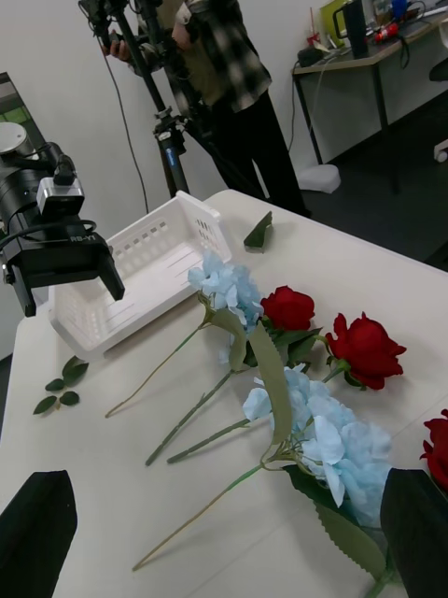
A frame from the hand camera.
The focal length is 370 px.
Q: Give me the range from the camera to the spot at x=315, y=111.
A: ~243.8 centimeters
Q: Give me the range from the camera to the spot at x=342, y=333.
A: ~41.2 centimeters
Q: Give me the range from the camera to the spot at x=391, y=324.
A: ~47.5 centimeters
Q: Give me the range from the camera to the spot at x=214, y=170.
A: ~236.2 centimeters
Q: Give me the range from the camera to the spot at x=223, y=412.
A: ~48.5 centimeters
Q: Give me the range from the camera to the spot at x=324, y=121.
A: ~249.3 centimeters
